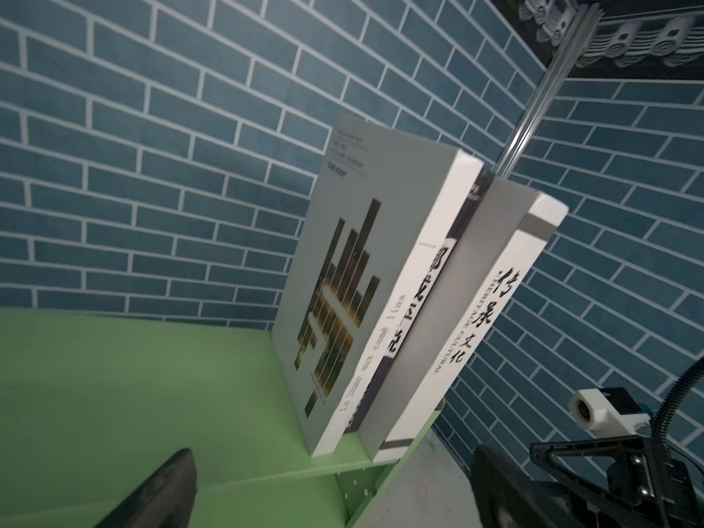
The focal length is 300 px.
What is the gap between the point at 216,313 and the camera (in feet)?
2.01

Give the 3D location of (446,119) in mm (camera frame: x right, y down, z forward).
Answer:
(198, -282, 670)

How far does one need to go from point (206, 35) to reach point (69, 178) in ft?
0.88

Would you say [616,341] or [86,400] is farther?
[616,341]

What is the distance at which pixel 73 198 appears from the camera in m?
0.42

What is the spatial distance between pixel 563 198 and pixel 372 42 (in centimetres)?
51.8

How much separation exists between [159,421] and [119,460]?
39 mm

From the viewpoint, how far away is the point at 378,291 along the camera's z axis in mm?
229

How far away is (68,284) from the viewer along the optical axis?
0.46m

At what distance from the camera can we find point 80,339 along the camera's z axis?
0.906ft

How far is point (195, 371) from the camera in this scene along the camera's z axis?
0.30 metres

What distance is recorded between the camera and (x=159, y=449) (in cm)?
22.1

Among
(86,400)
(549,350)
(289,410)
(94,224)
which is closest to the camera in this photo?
(86,400)

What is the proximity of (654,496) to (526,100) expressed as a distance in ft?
2.53

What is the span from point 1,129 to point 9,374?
1.035 ft

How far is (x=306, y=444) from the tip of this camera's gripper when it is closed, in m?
0.22

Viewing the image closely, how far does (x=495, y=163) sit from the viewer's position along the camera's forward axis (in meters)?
0.80

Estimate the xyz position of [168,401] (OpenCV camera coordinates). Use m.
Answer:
(-0.173, 0.121, 0.259)

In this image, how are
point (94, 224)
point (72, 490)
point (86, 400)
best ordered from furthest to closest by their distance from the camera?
point (94, 224), point (86, 400), point (72, 490)

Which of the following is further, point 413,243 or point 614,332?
point 614,332

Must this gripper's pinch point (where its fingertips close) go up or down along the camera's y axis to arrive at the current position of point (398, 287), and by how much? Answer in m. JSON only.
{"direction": "up", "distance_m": 0.041}

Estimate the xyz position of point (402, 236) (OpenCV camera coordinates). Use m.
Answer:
(0.035, -0.017, 0.217)

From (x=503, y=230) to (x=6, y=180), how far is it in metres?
0.59

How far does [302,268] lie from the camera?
34.1 cm

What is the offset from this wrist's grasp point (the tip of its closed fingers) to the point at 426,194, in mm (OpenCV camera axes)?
(56, -100, 115)

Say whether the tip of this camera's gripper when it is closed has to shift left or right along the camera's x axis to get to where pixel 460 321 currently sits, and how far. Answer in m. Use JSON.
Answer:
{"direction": "right", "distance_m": 0.093}
